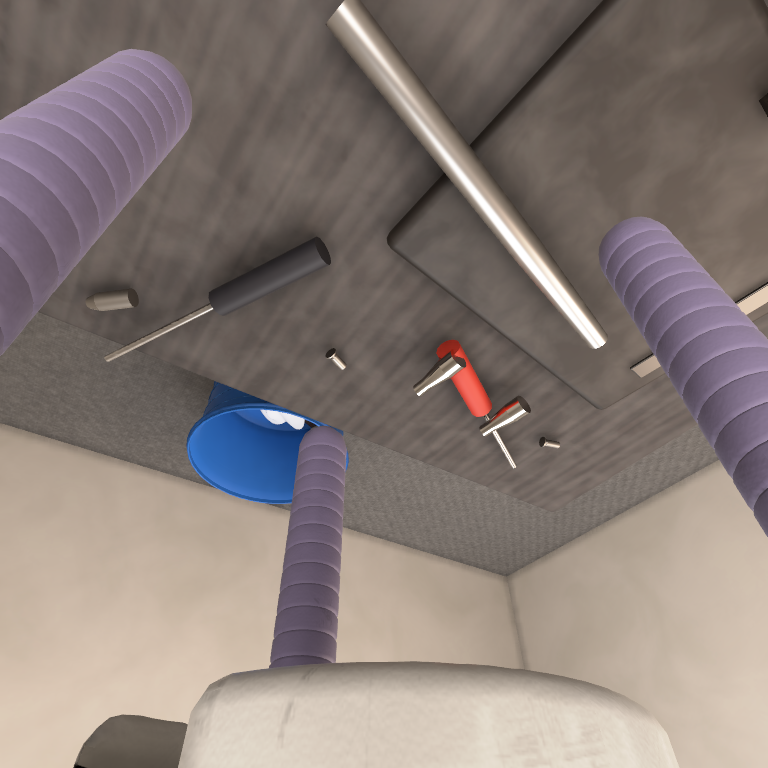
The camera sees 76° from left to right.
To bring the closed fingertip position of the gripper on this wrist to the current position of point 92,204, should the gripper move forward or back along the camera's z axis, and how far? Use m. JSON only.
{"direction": "back", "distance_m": 0.074}

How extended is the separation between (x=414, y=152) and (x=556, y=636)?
99.25 inches

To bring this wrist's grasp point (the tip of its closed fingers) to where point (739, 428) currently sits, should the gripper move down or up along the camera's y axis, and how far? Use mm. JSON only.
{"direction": "down", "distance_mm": 35}

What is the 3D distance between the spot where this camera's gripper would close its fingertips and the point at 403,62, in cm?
29.8

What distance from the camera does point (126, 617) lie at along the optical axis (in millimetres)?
1654

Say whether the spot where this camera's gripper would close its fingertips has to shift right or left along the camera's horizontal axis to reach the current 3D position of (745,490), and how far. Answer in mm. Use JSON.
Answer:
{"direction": "right", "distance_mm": 58}

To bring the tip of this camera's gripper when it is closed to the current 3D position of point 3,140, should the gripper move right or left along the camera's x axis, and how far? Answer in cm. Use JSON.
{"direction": "left", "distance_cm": 4.2}

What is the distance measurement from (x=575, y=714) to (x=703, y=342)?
7.3cm

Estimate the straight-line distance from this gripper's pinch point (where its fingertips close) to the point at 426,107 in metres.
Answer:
0.294

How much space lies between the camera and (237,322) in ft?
1.840

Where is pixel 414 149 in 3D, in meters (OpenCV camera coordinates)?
(0.027, -0.206, 0.431)

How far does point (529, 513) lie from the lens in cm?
230.2

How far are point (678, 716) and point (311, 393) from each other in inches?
80.41

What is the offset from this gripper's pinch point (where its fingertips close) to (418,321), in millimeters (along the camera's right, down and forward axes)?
(42, -44, 425)

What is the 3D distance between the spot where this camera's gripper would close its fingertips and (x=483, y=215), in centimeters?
32.1

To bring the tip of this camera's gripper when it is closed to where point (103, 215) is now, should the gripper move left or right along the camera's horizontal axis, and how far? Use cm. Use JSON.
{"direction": "left", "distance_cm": 3.6}

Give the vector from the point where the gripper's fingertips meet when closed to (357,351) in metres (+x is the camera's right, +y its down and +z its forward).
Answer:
(-0.030, -0.011, 0.455)

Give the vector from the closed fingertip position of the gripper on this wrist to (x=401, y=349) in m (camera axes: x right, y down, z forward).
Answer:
(0.023, -0.014, 0.454)

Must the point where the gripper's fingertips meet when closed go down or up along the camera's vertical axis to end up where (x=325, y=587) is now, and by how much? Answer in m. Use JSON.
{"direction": "down", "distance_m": 0.084}

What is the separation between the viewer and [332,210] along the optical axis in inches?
18.47
